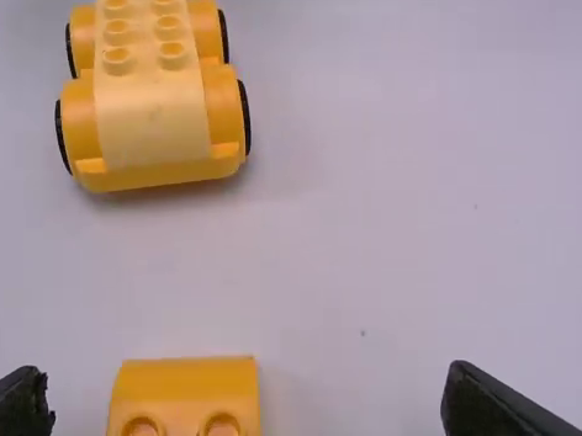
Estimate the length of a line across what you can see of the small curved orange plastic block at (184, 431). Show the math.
True span ~ 3.1 cm
Edge pixels: (106, 431), (260, 431)
Span in pixels = 260 - 106 = 154 px
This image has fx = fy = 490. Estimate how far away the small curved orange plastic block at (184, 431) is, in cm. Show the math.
Distance = focal length * true span / span in pixels = 490 * 3.1 / 154 = 9.9 cm
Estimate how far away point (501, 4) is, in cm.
24.8
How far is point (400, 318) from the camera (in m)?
0.135
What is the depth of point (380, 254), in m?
0.149
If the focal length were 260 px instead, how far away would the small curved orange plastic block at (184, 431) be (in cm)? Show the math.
Distance = focal length * true span / span in pixels = 260 * 3.1 / 154 = 5.2 cm
